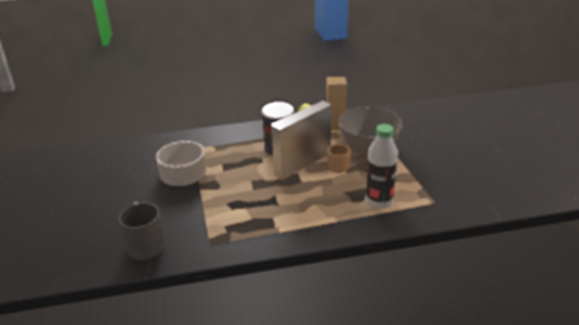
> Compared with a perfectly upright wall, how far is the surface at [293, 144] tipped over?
0°
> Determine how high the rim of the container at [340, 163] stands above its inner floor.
4.4 cm
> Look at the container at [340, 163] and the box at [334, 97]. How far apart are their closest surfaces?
14.2 cm
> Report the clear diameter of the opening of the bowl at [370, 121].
14.0 cm
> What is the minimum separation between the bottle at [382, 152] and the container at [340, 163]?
8.8 cm
